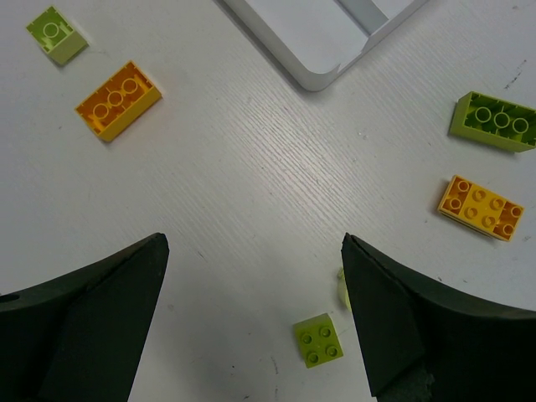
From the tips of the fingers, how far forward along the approach axis is the green square brick at (59,39)? Answer in a sentence.
Looking down the gripper's axis, the fingertips are behind the green square brick at (59,39) by 207mm.
Need the left-right offset of the green square brick at (59,39) wrt the fingertips. Answer in a sentence.
Relative to the jaws, the side-to-side position of the green square brick at (59,39) is 177mm to the left.
